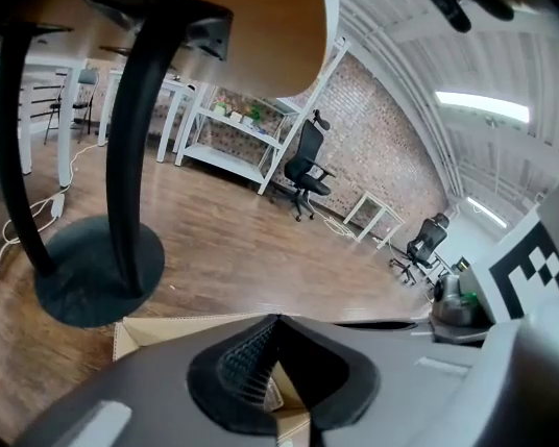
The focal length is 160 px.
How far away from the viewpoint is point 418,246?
2.126 metres

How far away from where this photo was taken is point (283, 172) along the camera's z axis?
2415 millimetres

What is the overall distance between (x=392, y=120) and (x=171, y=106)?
3211 millimetres

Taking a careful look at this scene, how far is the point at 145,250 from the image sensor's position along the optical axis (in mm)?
555

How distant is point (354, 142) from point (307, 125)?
114.1cm

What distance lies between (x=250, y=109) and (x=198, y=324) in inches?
69.08

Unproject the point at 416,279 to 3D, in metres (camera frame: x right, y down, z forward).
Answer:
(3.215, 1.247, 2.855)

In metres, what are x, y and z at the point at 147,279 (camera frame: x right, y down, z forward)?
(-0.500, 0.204, 0.467)

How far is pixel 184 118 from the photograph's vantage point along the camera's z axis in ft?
5.138

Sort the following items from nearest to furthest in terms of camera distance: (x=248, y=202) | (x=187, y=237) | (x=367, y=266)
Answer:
(x=187, y=237)
(x=248, y=202)
(x=367, y=266)

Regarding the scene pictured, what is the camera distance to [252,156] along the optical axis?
219.8 centimetres

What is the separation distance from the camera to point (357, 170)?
2.595 meters

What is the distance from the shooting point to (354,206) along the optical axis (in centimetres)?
302.3

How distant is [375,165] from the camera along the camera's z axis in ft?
8.544

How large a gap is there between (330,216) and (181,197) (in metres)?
2.408

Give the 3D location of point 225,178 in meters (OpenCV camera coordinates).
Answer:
(-0.616, -0.525, 1.749)

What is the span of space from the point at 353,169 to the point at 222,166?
7.062 feet

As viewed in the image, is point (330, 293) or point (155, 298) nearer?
point (155, 298)

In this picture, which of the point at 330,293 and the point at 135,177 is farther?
the point at 330,293

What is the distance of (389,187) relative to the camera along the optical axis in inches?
115.18

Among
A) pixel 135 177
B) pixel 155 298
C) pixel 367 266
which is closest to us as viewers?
pixel 135 177

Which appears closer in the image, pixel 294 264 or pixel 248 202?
pixel 294 264

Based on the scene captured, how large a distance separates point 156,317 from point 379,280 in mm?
2027
